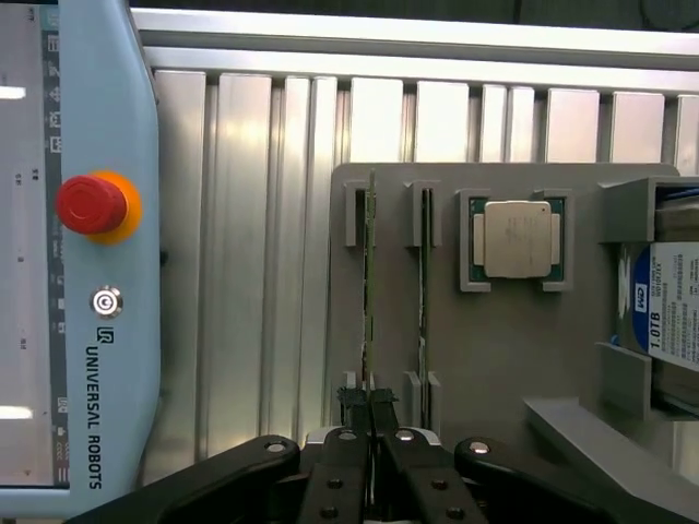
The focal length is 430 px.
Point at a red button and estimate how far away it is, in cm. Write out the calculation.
Pixel: (91, 204)
Edges: (91, 176), (91, 234)
Apparent size = 234 - 176 = 58 px
True size ≈ 2.7 cm
Depth = focal length · true size / apparent size = 430 · 2.7 / 58 = 20.0 cm
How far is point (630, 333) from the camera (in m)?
0.240
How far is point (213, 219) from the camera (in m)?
0.261
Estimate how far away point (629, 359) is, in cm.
23.2
